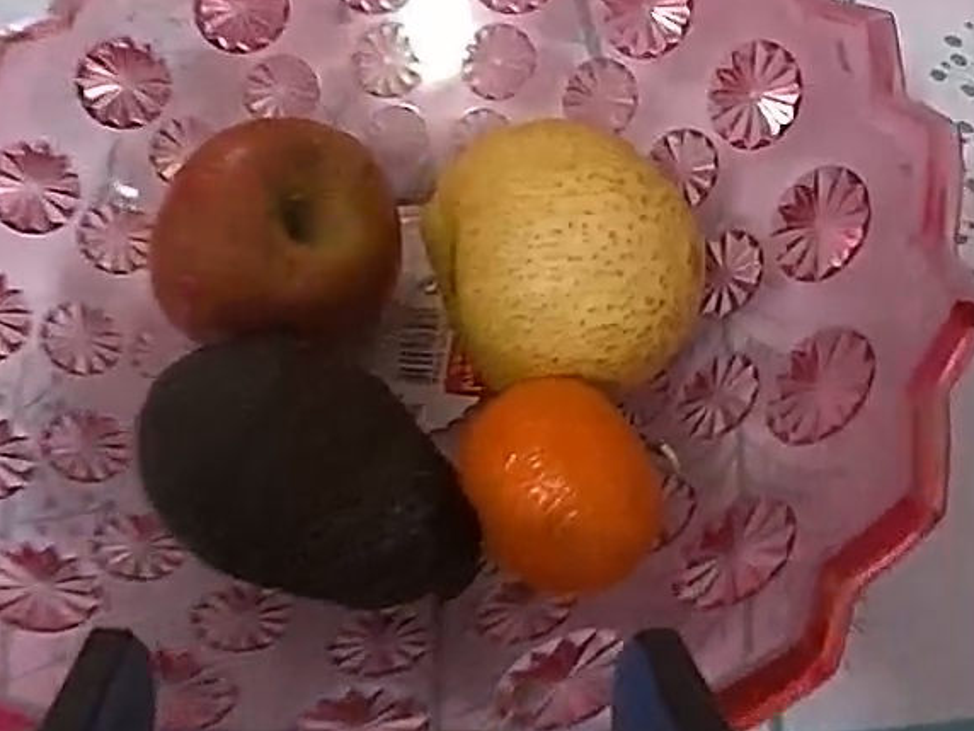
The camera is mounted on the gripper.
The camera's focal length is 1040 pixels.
Prompt: Split the photo with one vertical cut so the red apple at (x=278, y=225) and the yellow pear at (x=562, y=247) land in different parts: is the red apple at (x=278, y=225) in the left or right part?
Response: left

Prompt: If the small round orange tangerine at (x=562, y=486) is handed over to where the red apple at (x=278, y=225) sits, which way does it travel in the image, right or left?
Response: left

Prompt: In this photo, which way should my eyes move to go from the dark avocado at (x=278, y=455) to the yellow pear at (x=562, y=247), right or left?
Response: right

Prompt: True or false: the dark avocado at (x=278, y=455) is not smaller than the scalloped pink translucent plastic tray at (x=411, y=2) in real life?
Response: false

Prompt: With a horizontal ruler's zero at the left edge of the photo, which has the smaller reading, the dark avocado at (x=278, y=455) or the small round orange tangerine at (x=562, y=486)?
Response: the dark avocado

